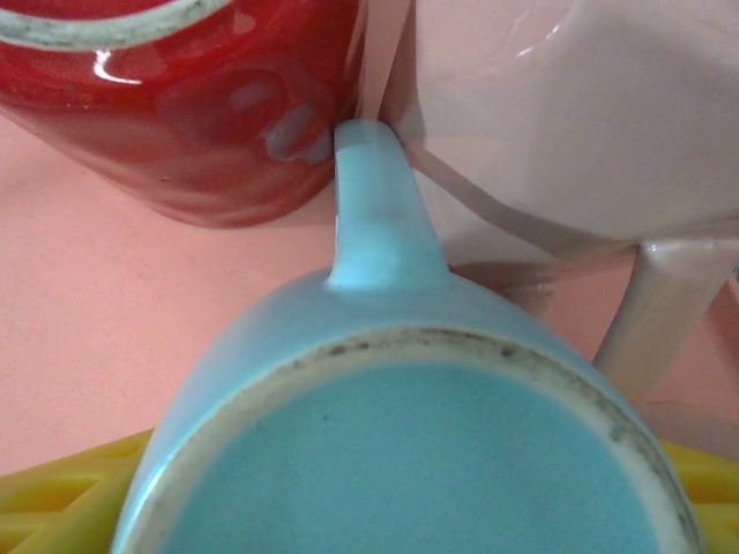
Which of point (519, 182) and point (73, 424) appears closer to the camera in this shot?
point (519, 182)

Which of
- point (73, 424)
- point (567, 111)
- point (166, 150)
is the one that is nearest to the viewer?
point (567, 111)

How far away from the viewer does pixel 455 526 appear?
0.178ft

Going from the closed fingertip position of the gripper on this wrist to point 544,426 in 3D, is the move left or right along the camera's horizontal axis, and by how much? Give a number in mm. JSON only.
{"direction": "right", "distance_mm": 20}

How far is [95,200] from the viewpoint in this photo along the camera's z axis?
141 millimetres

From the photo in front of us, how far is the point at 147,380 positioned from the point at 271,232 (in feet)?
0.196

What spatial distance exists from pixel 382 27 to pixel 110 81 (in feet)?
0.374

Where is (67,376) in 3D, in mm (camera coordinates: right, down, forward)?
(-93, 30, 137)

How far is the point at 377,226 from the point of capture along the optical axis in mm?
67

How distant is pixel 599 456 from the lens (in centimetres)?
5.6

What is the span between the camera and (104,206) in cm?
14.1

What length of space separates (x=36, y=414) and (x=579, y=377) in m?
0.153

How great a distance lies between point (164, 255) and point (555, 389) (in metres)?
0.125

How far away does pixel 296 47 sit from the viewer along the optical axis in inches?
2.85

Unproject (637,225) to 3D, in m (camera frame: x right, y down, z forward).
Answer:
(0.037, -0.007, 0.062)

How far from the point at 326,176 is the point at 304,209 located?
1.6cm

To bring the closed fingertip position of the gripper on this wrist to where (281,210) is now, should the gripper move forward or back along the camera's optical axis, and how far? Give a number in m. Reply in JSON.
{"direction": "forward", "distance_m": 0.042}

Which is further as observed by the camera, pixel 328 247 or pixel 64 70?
pixel 328 247

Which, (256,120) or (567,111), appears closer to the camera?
(567,111)

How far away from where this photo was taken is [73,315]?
0.138 m

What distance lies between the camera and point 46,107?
0.218 feet

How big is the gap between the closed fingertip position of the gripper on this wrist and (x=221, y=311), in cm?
7.3

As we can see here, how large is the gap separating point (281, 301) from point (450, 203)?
0.122ft

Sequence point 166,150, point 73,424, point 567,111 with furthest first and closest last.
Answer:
point 73,424, point 166,150, point 567,111

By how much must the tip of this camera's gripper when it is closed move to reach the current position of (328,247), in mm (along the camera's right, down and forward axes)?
(-15, -45, 52)

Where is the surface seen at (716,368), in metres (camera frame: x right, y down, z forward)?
(0.117, 0.031, 0.151)

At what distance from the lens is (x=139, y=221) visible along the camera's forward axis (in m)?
0.142
